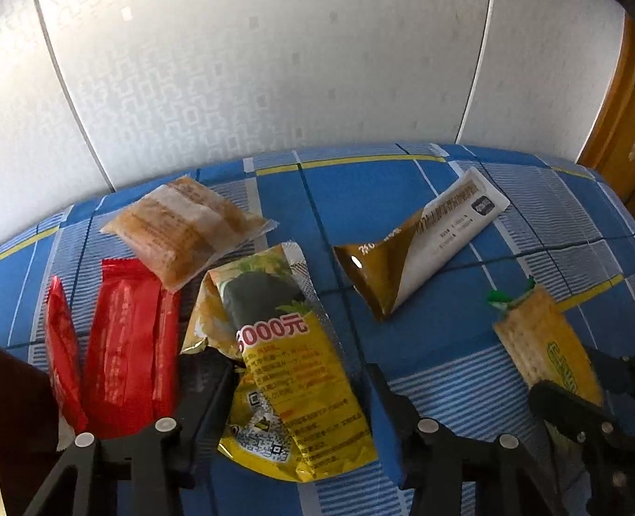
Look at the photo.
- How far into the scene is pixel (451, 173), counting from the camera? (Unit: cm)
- 22.7 cm
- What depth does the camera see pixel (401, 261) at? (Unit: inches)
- 5.9 in
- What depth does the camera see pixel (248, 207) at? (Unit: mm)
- 191 mm
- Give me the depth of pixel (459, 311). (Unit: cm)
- 15.0 cm
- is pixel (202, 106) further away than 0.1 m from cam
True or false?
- True
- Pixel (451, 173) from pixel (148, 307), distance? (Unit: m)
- 0.250 m
